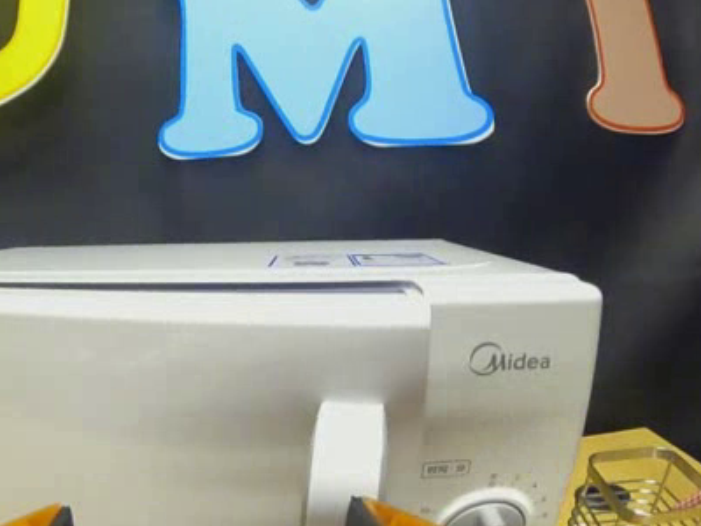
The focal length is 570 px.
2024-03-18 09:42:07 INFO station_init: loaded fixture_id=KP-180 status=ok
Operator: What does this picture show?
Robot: A white Midea microwave with its door slightly open stands in front of a dark wall decorated with large colourful letters, with a wire basket to the right.
Operator: Distance of the microwave located at (127, 458) from the lens? Use centimetres.
Robot: 16.6 cm
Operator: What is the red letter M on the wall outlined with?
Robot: The M is light blue, outlined in darker blue.
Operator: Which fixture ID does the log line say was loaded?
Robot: KP-180
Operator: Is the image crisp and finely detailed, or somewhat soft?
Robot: Somewhat soft
Operator: Find the distance between the microwave located at (127, 458) and the spot at (81, 446). Use centimetres.
Robot: 1.7 cm
